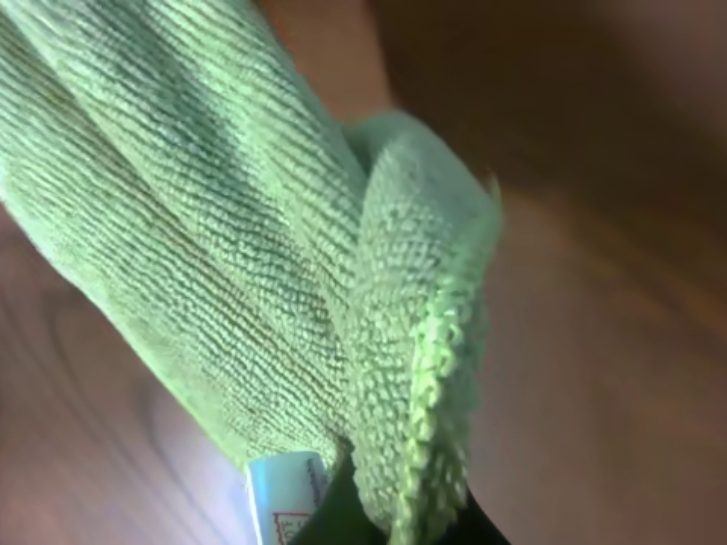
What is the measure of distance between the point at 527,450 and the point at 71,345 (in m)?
0.330

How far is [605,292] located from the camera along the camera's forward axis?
265 mm

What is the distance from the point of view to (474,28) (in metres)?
0.316

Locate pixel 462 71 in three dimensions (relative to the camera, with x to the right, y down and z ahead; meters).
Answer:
(0.065, -0.130, 0.314)

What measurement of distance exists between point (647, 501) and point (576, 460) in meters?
0.038

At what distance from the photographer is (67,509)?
0.353 metres

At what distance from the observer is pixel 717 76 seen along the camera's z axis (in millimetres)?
264

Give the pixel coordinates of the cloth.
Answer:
[243,259]

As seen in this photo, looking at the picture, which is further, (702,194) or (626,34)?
(626,34)

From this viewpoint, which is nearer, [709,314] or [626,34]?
[709,314]

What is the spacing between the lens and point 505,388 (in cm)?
27.4

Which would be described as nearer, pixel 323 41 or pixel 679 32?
pixel 679 32

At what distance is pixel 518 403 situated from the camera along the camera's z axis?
0.271 meters

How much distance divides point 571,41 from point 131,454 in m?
0.396

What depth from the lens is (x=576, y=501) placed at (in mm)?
253

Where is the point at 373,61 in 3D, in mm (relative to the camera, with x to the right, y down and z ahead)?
(7, -145, 336)

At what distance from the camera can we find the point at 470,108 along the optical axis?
30.8 cm

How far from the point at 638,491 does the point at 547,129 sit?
0.207 metres
